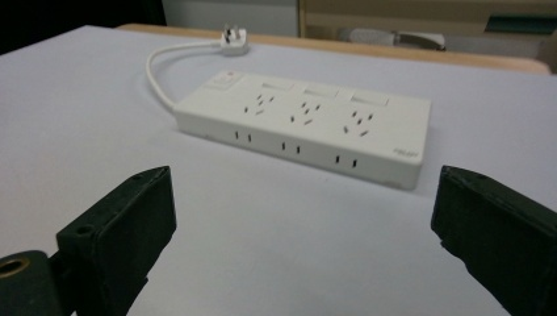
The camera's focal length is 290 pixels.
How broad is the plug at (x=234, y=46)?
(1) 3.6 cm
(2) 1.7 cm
(1)
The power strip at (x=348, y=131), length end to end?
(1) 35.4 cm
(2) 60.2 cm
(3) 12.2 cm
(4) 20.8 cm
(4)
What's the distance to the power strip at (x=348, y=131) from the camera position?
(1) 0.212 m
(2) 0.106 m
(1)
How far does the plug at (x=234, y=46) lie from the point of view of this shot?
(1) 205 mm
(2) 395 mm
(2)
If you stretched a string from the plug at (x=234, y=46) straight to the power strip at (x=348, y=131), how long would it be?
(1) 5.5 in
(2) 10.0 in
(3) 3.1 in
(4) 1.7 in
(2)
